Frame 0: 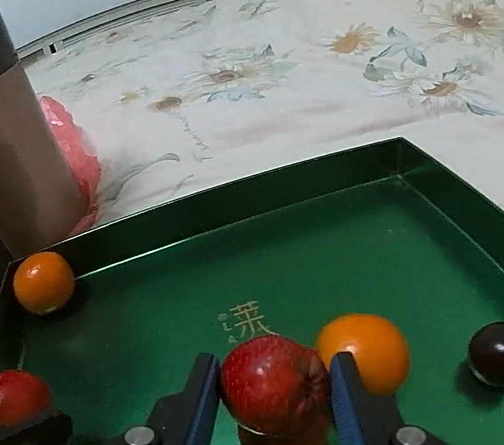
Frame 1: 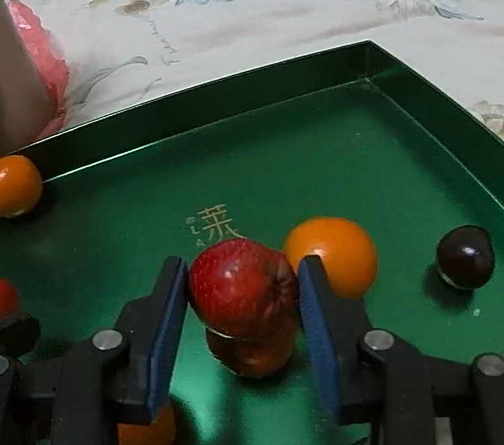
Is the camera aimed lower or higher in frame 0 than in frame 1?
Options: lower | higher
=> higher
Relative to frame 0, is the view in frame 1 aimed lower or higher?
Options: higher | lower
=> lower
